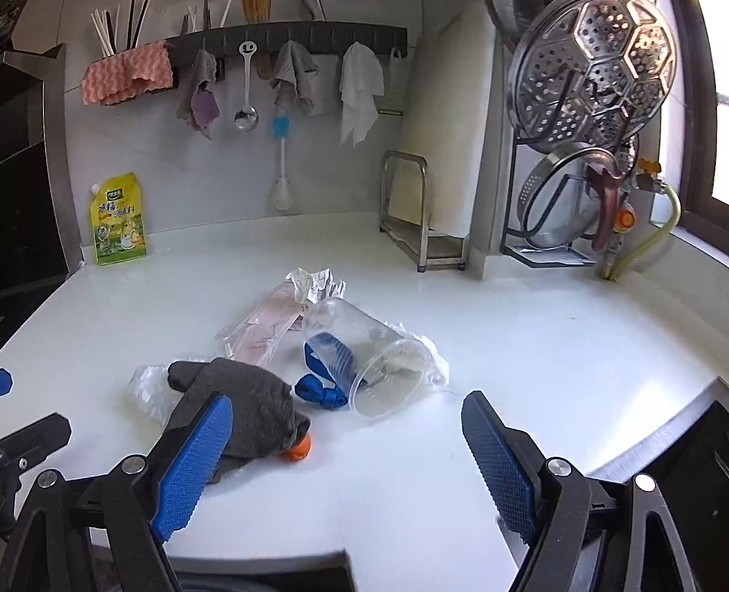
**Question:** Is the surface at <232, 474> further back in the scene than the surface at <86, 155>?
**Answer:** no

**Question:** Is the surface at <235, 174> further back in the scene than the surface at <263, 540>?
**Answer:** yes

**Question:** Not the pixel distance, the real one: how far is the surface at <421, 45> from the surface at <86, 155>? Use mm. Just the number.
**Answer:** 696

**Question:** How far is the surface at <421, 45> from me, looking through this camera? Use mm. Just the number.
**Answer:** 490

